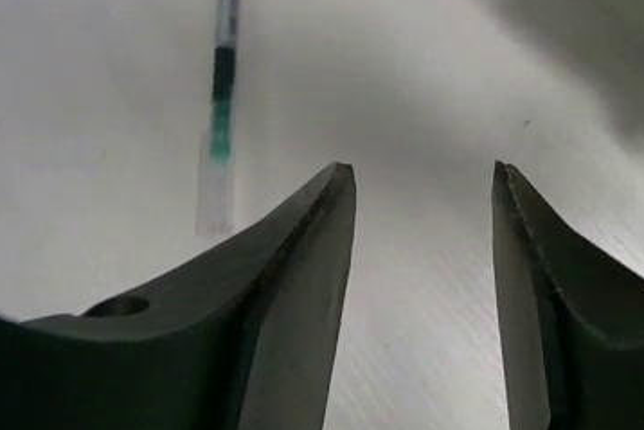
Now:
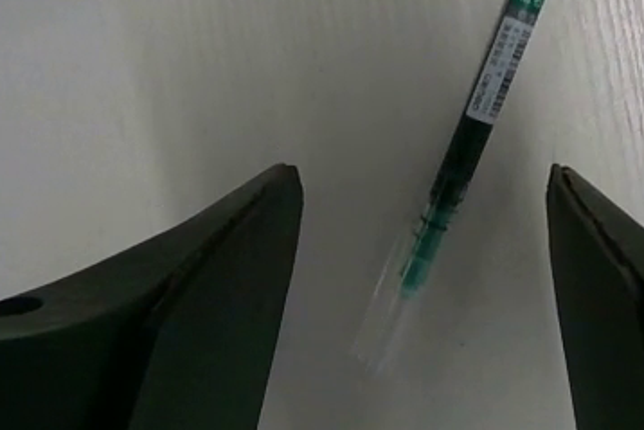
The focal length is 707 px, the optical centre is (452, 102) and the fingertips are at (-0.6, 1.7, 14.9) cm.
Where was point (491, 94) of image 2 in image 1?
[225, 29]
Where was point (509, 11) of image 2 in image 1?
out of view
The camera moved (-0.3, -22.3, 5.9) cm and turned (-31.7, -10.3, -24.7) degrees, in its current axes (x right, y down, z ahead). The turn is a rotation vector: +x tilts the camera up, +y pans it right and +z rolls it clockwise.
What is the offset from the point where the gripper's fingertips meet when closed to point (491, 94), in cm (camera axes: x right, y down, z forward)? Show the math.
Same point in image 1: (225, 29)
Lens distortion: small
Without the rotation = (225, 29) rotated by (31.7, 10.3, 24.7) degrees = (476, -509)
Parallax in y = -509 - 94 = -603 px
Pixels from centre = -509 - 102 = -611 px
Depth = (focal length * move down - pixels from centre * move ahead) / parallax = (707 * (-22.3) - (-611) * 5.9) / (-603) = (-15766.1 - (-3604.9)) / (-603) = -12161.2 / (-603) = 20.2 cm
Right of the camera = (x - centre x) * depth / focal length = (491 - 452) * 20.2 / 707 = 1.1 cm
Down from the camera = (y - centre y) * depth / focal length = (94 - 102) * 20.2 / 707 = -0.2 cm
From the fingertips = (right, down, depth) - fingertips = (1.1, -0.2, 20.2) - (-0.6, 1.7, 14.9) = (1.7, -1.9, 5.3) cm
Between the fingers? no
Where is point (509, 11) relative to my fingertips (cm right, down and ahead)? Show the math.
Same point in image 1: out of view, so can't triangulate
Estimated depth ~ 19.4 cm
Right of the camera = (x - centre x) * depth / focal length = (509 - 452) * 19.4 / 707 = 1.6 cm
Down from the camera = (y - centre y) * depth / focal length = (11 - 102) * 19.4 / 707 = -2.5 cm
From the fingertips = (right, down, depth) - fingertips = (1.6, -2.5, 19.4) - (-0.6, 1.7, 14.9) = (2.2, -4.2, 4.5) cm
Between the fingers? no
